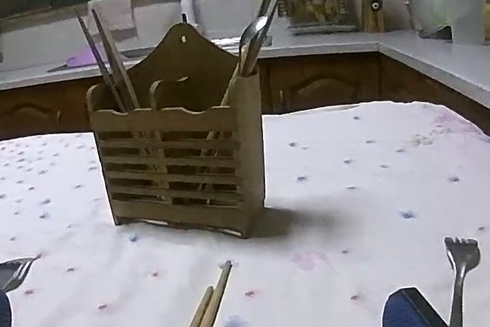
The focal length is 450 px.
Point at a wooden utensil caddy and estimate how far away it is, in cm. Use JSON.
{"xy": [182, 160], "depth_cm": 38.9}
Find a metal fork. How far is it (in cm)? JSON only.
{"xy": [463, 252], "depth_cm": 30.0}
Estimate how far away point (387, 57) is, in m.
1.217
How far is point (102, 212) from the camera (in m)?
0.468
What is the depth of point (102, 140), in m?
0.418
